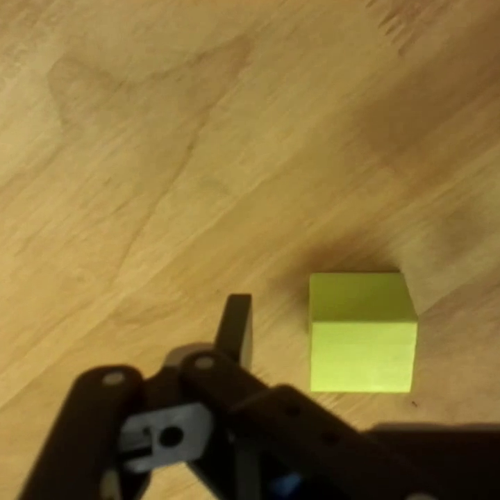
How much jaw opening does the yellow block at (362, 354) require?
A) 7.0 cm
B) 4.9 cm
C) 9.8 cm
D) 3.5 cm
D) 3.5 cm

